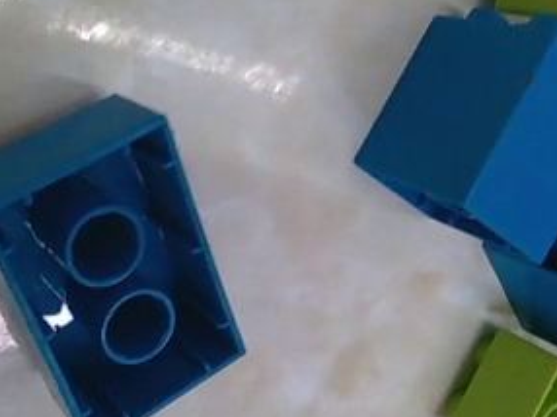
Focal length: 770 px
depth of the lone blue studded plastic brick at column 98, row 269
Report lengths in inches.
4.8
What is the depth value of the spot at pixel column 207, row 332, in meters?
0.140
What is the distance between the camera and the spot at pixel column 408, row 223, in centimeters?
18.5
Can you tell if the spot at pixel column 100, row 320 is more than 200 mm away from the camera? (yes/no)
No.
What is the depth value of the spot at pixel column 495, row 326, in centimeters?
21.7
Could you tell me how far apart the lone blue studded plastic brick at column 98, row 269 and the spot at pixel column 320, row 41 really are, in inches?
2.6
